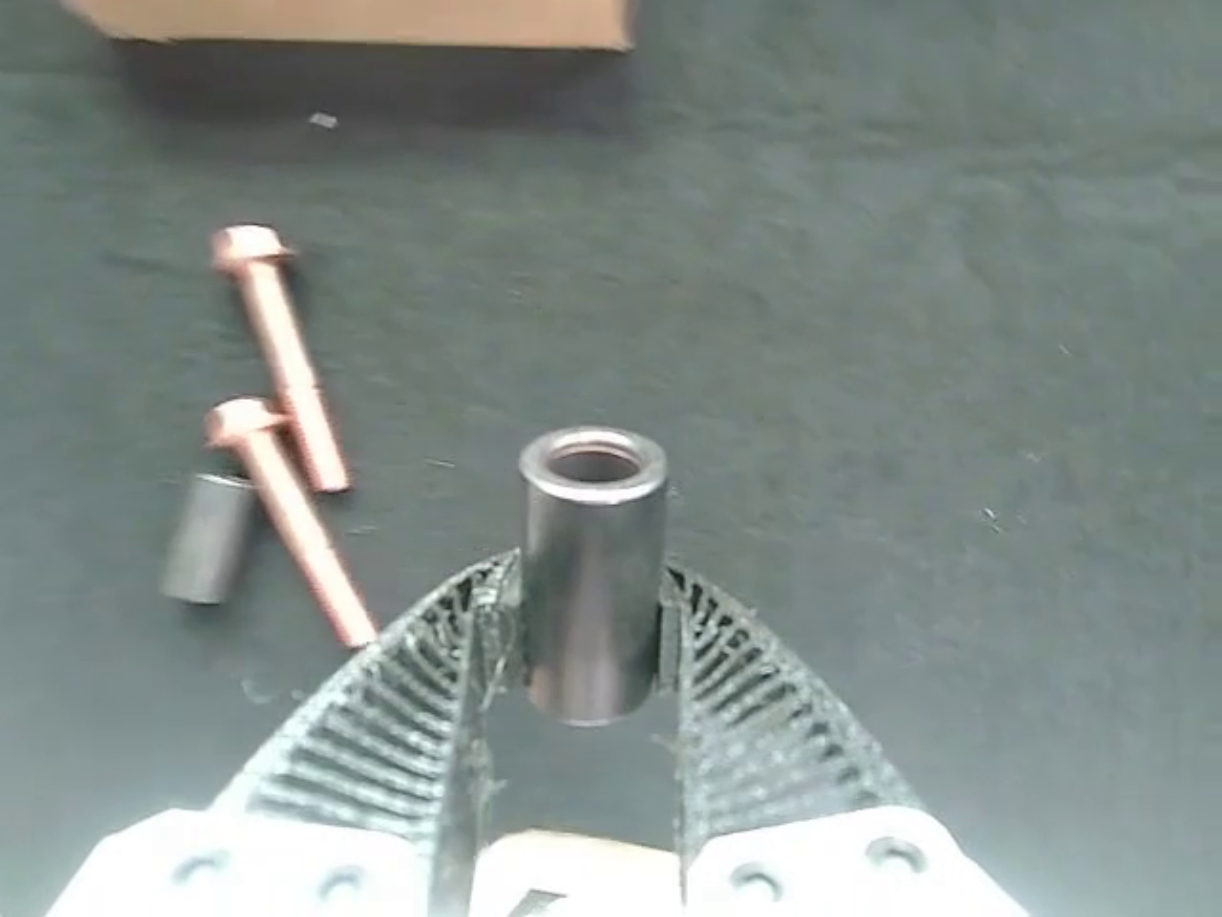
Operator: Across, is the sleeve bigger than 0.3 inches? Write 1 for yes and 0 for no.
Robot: 1
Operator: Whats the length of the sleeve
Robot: ~1.7 inches.
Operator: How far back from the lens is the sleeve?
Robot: ~4.3 inches.
